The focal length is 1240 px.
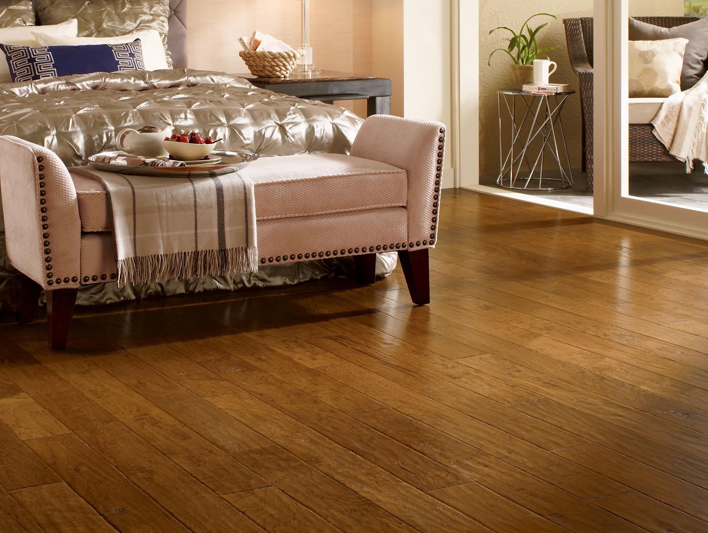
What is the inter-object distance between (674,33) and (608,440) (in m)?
2.96

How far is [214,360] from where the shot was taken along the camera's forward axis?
350 centimetres

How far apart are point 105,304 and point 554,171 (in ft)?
10.4

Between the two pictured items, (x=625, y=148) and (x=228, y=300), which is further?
(x=625, y=148)

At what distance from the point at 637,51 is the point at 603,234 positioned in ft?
2.79

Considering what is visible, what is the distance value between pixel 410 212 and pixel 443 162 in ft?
2.82

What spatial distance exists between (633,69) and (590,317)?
1.97m

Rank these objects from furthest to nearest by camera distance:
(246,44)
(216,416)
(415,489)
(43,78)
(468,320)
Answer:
(246,44) > (43,78) > (468,320) > (216,416) > (415,489)

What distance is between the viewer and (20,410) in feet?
10.0

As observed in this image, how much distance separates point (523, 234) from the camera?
17.5 ft

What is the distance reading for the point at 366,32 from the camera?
6627 mm

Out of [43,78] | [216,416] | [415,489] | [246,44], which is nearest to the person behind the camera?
[415,489]

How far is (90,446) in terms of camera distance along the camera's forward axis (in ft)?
9.20

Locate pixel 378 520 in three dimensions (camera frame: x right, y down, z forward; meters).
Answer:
(0.04, 0.48, 2.40)

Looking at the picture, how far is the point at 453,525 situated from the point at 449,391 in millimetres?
841

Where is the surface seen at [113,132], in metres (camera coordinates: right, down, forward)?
(-0.80, -0.44, 4.09)

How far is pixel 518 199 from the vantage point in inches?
247

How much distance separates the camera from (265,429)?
293 centimetres

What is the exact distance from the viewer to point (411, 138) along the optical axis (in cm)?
406

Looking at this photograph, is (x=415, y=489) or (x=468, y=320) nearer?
(x=415, y=489)

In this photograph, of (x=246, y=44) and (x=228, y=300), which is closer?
(x=228, y=300)

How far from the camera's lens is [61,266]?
3.51 meters

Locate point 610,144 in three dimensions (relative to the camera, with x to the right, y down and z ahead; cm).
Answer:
(117, -56, 567)
